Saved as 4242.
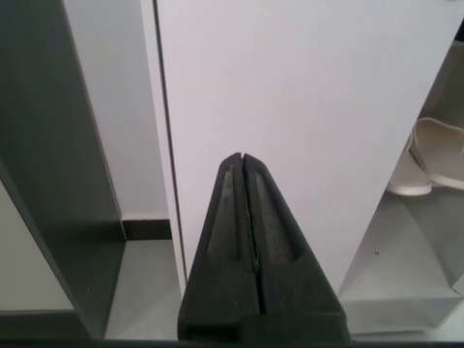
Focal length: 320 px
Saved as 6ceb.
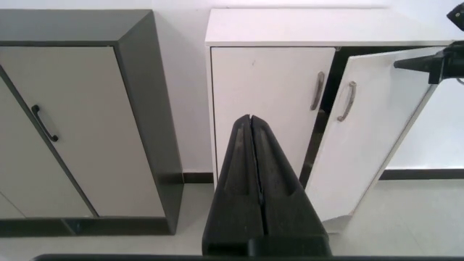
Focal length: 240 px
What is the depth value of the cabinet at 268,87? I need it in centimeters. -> ~52.7 centimeters
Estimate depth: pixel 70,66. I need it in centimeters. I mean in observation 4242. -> ~50.2 centimeters
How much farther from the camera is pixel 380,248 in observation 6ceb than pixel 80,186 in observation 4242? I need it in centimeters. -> 40.2 centimeters
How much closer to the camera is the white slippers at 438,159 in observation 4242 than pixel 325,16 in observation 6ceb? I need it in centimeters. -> 11.4 centimeters
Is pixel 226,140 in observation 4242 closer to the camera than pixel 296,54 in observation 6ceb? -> yes
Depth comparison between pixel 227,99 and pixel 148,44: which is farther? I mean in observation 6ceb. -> pixel 148,44
